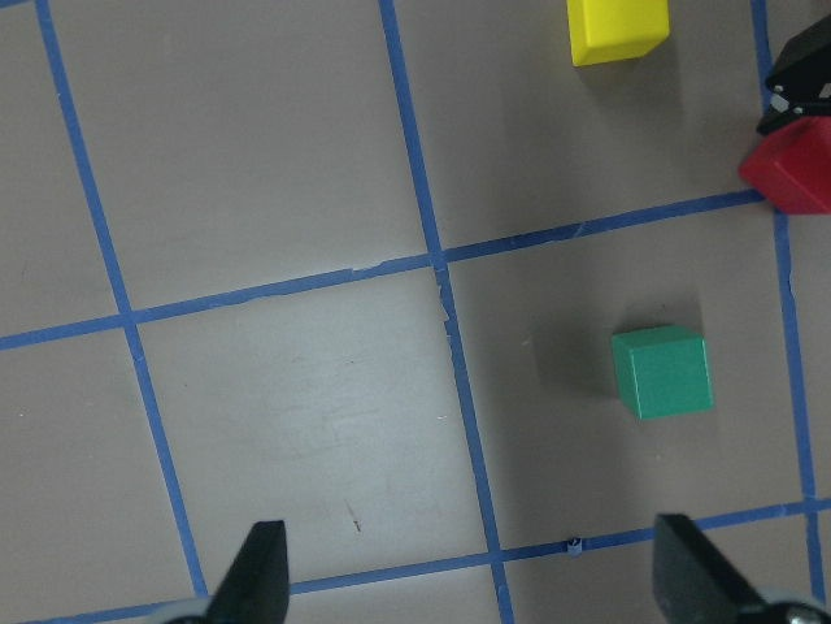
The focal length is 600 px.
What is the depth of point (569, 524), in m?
0.464
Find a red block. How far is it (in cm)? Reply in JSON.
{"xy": [788, 168], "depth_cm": 36.8}
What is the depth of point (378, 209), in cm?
43.3
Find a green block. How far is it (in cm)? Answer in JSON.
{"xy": [662, 369], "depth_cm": 39.2}
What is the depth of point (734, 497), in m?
0.454
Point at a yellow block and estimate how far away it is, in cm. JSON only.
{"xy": [607, 29], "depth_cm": 36.0}
